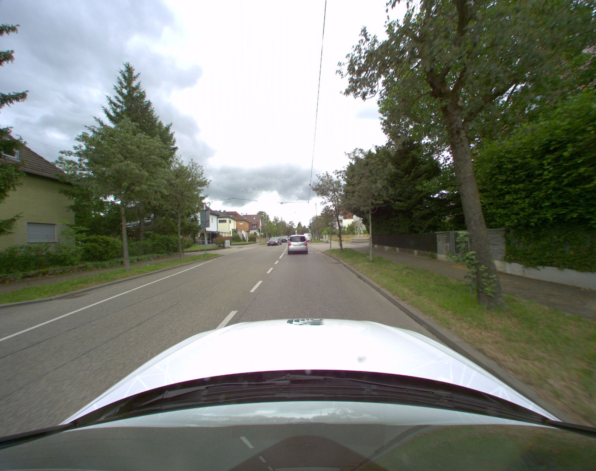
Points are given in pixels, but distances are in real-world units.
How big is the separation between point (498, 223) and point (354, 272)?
4.72 m

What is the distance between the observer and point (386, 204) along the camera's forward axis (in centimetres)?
1320

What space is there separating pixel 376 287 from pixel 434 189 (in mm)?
7007

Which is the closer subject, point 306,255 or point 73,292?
point 73,292

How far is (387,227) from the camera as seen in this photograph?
15456 mm

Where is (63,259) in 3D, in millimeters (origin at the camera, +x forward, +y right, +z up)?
(10901, -11660, -1198)

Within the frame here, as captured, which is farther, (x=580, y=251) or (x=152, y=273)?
(x=152, y=273)

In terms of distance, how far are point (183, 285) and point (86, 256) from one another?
977 cm

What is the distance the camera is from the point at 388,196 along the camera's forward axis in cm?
1223

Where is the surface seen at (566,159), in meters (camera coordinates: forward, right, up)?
(5.25, 6.22, 1.73)

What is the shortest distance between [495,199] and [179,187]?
52.6 feet

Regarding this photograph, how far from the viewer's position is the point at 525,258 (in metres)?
5.95

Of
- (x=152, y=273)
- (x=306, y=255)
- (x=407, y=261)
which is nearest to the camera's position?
(x=407, y=261)

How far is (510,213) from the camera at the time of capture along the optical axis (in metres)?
6.02

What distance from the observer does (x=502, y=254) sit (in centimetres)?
663

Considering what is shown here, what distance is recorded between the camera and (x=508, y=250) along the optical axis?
20.9ft

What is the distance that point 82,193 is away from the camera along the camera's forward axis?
1692cm

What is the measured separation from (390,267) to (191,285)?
6.96m

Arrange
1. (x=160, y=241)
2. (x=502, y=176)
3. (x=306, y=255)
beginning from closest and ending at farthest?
1. (x=502, y=176)
2. (x=306, y=255)
3. (x=160, y=241)

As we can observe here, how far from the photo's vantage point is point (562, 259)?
5.05 m

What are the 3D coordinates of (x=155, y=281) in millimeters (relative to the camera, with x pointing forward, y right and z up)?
(8472, -5571, -1766)

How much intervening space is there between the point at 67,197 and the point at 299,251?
19.7 meters

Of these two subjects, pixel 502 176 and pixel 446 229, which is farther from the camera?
pixel 446 229
